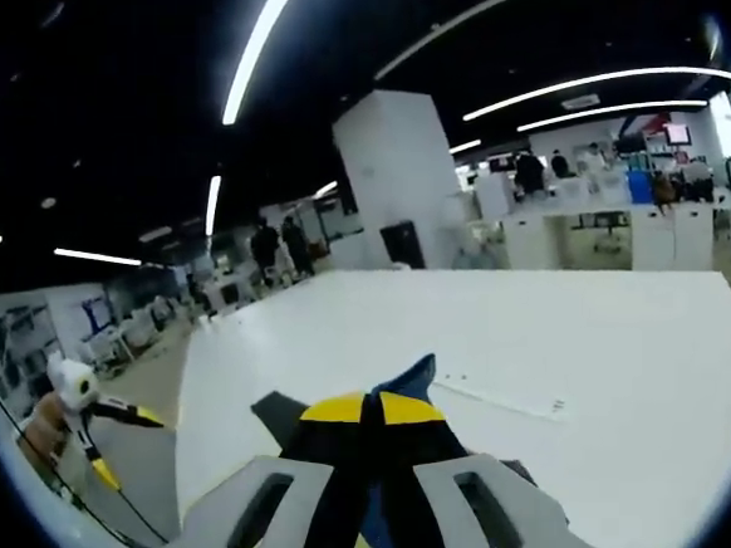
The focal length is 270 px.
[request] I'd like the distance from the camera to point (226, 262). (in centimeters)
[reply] Approximately 506.9 cm
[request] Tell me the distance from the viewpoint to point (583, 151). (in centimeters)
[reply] Approximately 375.7 cm
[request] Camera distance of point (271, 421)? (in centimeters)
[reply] Approximately 48.9 cm
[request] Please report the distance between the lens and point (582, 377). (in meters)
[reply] Approximately 0.312 m
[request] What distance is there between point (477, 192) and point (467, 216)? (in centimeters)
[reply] Approximately 27.8 cm
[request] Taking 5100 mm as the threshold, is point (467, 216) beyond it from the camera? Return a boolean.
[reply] False
